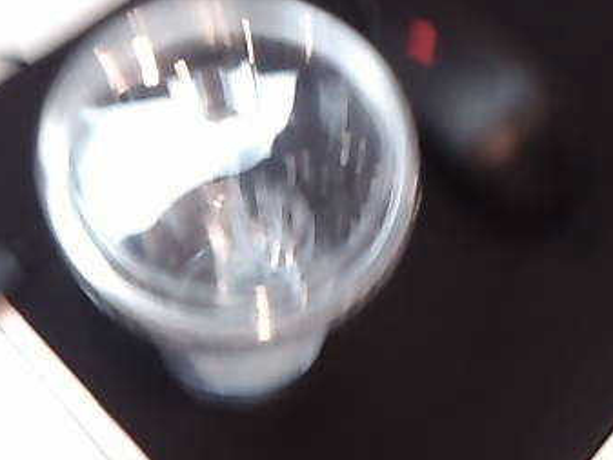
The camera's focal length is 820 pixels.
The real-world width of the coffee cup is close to 3.9 in.
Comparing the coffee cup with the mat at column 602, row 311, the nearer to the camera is the coffee cup.
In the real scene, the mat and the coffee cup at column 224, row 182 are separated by 7.7 in, point to point.
